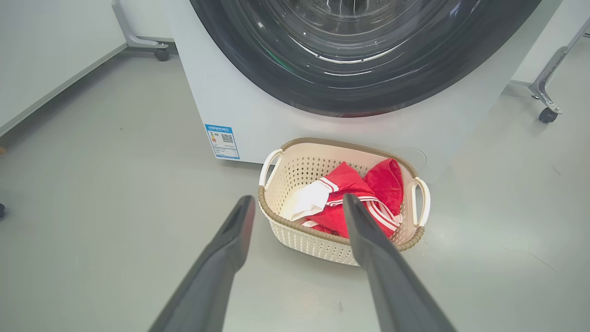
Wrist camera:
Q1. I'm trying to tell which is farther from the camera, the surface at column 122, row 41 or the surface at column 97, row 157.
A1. The surface at column 122, row 41

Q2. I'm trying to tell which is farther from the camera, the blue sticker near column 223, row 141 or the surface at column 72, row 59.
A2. The surface at column 72, row 59

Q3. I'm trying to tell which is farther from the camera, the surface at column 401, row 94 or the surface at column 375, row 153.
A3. The surface at column 375, row 153

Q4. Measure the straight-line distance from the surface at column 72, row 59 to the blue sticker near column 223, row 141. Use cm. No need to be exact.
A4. 72 centimeters

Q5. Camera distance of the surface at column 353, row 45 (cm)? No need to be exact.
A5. 36 centimeters

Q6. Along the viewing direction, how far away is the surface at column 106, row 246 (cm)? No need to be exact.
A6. 40 centimeters

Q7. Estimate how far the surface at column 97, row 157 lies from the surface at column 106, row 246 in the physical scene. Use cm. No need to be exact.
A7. 24 centimeters

